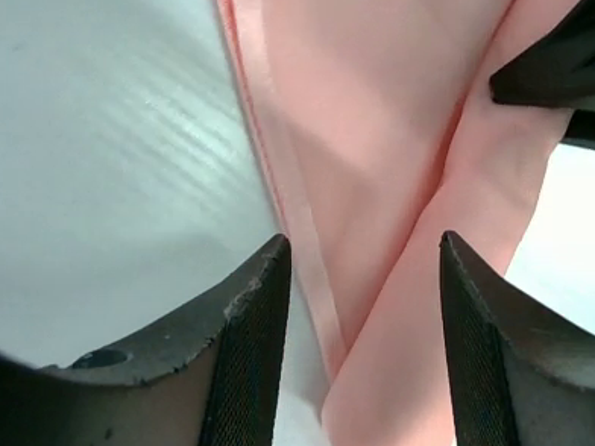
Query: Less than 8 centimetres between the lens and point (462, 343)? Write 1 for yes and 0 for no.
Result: 0
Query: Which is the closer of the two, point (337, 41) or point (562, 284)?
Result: point (337, 41)
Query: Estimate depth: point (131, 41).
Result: 15.8 centimetres
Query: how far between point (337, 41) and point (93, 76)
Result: 7.4 centimetres
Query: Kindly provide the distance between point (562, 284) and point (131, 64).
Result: 18.6 centimetres
